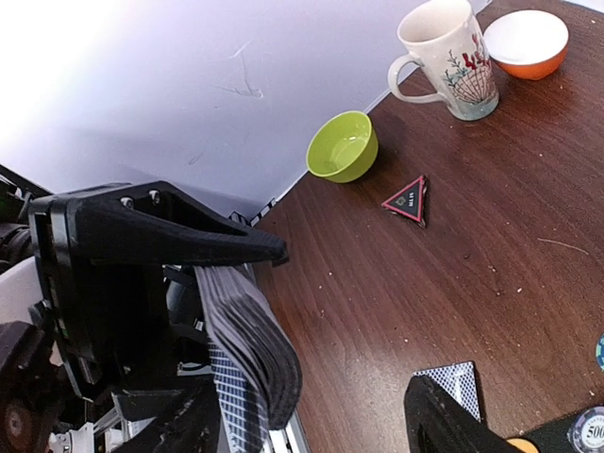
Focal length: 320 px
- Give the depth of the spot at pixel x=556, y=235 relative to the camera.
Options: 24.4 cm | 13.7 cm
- 24.4 cm
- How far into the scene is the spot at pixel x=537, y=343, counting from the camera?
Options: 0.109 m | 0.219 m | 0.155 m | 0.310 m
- 0.219 m
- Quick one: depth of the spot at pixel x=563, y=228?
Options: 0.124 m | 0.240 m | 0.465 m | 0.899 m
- 0.240 m
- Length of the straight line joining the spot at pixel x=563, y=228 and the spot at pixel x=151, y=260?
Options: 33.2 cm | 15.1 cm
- 33.2 cm
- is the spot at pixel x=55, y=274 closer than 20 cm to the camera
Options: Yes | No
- Yes
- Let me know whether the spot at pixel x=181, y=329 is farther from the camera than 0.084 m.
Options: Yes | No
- Yes
